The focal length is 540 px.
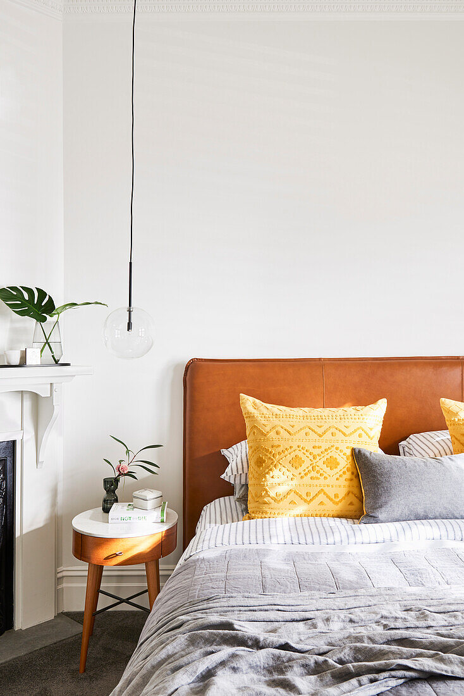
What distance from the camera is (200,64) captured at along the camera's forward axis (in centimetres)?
273

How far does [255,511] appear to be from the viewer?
2.07m

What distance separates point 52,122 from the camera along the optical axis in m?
2.68

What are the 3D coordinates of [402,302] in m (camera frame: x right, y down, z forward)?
(0.87, -0.23, 2.75)

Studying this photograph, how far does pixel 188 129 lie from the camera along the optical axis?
2.73 m

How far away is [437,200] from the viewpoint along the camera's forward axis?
2760 mm

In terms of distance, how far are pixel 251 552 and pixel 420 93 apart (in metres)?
2.39

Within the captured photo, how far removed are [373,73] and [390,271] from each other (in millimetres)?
1018

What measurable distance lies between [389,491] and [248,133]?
186cm

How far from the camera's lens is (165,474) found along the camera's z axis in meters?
2.73

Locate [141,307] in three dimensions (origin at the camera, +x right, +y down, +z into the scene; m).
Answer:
(-0.46, -0.20, 2.73)

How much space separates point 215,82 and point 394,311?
1.48m

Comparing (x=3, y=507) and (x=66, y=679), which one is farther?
(x=3, y=507)

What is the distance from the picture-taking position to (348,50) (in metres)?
2.75

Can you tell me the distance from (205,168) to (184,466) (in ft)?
4.92

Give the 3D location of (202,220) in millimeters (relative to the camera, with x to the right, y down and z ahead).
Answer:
(-149, -647, 2729)

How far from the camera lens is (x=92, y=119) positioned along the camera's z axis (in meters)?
2.71

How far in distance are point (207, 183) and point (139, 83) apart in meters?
0.61

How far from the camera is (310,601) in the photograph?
1.37 m

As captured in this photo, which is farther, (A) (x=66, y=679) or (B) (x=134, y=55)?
(B) (x=134, y=55)
